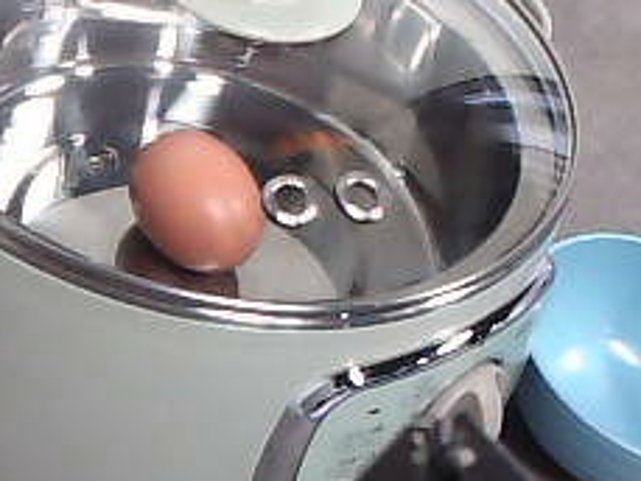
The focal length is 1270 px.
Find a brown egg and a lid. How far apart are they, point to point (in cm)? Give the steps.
Brown egg: pixel (191, 185), depth ≈ 43.9 cm
Lid: pixel (57, 4), depth ≈ 46.9 cm
Gap across the image ≈ 8.7 cm
Depth gap = 46.9 - 43.9 = 3.0 cm
Straight-line distance = √(gap across the image² + depth gap²) = √(8.7² + 3.0²) = 9.2 cm
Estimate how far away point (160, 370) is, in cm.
34.0
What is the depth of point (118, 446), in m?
0.360
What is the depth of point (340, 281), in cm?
51.1
